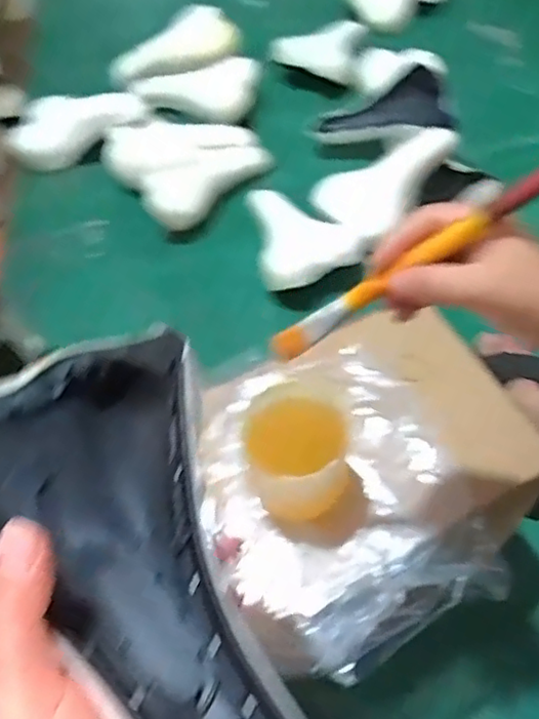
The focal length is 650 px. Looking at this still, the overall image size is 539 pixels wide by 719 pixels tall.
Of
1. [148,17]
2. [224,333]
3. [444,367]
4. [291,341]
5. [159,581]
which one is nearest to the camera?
[159,581]

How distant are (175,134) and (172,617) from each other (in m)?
1.06

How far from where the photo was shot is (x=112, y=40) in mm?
1527

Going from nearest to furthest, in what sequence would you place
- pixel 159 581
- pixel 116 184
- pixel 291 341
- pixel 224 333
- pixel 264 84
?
pixel 159 581 → pixel 291 341 → pixel 224 333 → pixel 116 184 → pixel 264 84

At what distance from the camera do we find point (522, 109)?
142.5 centimetres

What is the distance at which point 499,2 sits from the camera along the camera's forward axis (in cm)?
146.0

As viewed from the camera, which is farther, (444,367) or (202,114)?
(202,114)

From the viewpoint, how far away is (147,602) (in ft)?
0.83

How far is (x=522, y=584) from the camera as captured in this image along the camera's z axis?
758 mm

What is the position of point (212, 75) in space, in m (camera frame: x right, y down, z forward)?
(-0.101, -0.542, 1.272)

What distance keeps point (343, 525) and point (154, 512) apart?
1.040ft

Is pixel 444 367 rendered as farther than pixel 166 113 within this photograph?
No

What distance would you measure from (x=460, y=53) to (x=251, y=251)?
0.83 metres

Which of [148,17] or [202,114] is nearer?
[202,114]

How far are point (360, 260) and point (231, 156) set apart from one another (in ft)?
1.07

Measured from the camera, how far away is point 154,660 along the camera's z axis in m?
0.24

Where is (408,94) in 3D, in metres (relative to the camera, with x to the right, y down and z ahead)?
(0.261, -0.487, 1.187)

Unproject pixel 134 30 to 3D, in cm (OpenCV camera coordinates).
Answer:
(-29.4, -74.1, 152.1)

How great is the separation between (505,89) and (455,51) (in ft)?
0.52

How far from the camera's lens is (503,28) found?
4.792ft

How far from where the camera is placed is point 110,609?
0.826ft

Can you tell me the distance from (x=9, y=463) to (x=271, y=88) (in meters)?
1.24

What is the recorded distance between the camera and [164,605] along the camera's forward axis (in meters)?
0.25
